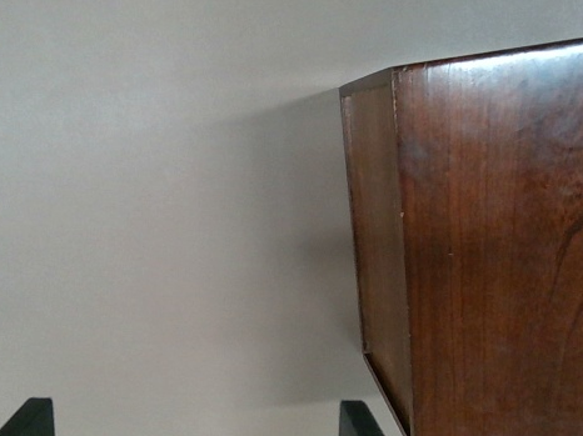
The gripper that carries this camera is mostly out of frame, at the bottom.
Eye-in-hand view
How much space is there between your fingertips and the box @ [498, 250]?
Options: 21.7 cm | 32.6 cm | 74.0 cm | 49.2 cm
32.6 cm
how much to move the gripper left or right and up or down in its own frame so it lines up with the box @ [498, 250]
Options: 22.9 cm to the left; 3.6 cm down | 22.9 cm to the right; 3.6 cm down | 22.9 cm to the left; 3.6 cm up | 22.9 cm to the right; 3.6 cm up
22.9 cm to the right; 3.6 cm up
